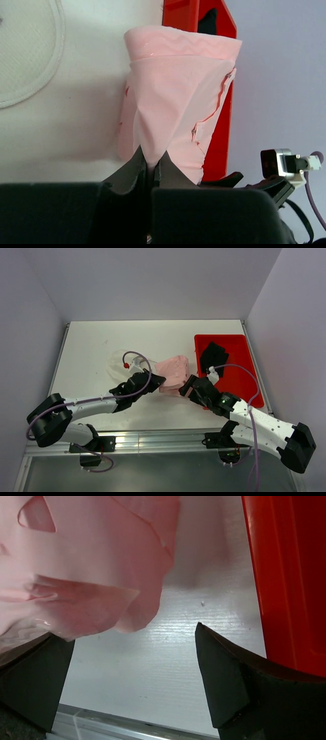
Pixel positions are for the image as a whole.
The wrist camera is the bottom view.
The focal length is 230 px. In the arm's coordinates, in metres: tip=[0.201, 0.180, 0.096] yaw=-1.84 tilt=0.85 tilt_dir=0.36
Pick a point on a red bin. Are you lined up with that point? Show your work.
Red bin: pixel (285, 550)
Where the gripper would land if lowered vertically: (190, 603)
Error right in the picture ≈ 0.077 m
Error up in the picture ≈ 0.050 m
Picture right, in the arm's axes = (cos(yaw), sin(yaw)) = (cos(-1.84), sin(-1.84)) = (-0.266, -0.964)
Picture up, in the arm's axes = (-sin(yaw), cos(yaw)) = (0.964, -0.266)
Move = error right · picture right + error up · picture up = 0.077 · (-0.266, -0.964) + 0.050 · (0.964, -0.266) = (0.028, -0.088) m
Target = tip + move = (0.201, 0.180) + (0.028, -0.088) = (0.229, 0.092) m
Length of the move = √(0.028² + (-0.088)²) = 0.092 m
Lined up (within 0.02 m)? 0.092 ≥ 0.02, so no
